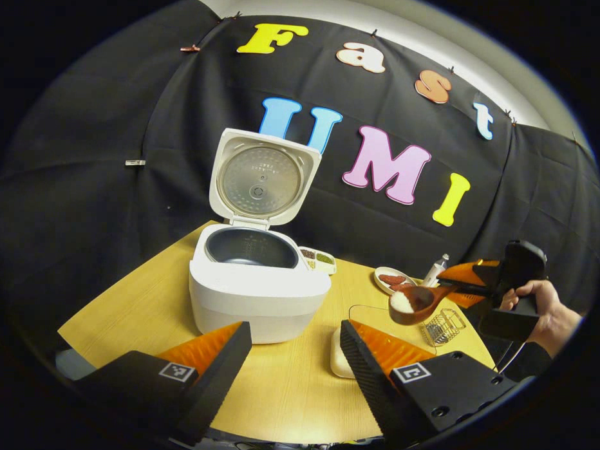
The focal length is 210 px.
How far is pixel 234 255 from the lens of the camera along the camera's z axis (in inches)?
20.30

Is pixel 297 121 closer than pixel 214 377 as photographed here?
No

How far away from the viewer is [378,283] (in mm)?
706

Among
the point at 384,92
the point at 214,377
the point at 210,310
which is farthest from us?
the point at 384,92

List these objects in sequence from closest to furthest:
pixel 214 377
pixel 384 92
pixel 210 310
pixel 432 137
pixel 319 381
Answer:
pixel 214 377 < pixel 210 310 < pixel 319 381 < pixel 384 92 < pixel 432 137

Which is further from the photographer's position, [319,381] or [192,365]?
[319,381]

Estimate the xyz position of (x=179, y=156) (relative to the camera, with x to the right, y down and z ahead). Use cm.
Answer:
(-53.6, -35.9, 76.6)

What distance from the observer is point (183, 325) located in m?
0.315

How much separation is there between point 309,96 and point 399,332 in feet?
3.405

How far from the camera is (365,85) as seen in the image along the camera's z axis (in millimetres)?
678

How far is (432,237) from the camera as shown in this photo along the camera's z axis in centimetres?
91.7

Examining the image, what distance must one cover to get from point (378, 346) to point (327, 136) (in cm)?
84.7

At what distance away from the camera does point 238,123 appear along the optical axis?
2.507 feet

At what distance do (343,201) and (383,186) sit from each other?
0.197 metres

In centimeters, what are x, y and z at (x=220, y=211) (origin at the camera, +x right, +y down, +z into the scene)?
(-19.6, -3.9, 48.2)

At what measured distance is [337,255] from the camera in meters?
0.958

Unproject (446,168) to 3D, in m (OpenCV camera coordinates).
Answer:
(0.723, -0.322, 0.790)

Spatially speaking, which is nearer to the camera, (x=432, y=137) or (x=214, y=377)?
(x=214, y=377)

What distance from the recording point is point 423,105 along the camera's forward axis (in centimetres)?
68.6

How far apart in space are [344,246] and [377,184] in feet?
1.176

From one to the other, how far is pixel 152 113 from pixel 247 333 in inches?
39.91

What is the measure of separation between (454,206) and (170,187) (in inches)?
55.30

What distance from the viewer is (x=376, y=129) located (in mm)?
753
